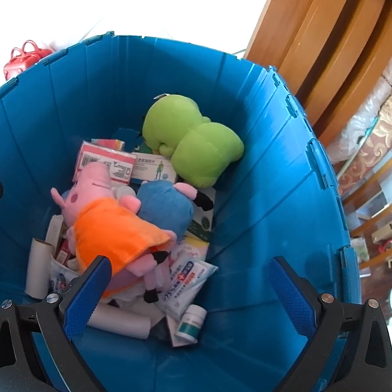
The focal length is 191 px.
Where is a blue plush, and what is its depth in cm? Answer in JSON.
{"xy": [166, 207], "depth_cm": 27.6}
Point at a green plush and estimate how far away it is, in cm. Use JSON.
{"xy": [190, 139], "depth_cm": 32.1}
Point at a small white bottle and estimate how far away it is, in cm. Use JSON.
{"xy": [192, 323], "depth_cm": 24.3}
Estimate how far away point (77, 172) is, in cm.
30.9
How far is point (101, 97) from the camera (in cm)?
36.4
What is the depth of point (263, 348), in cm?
12.5
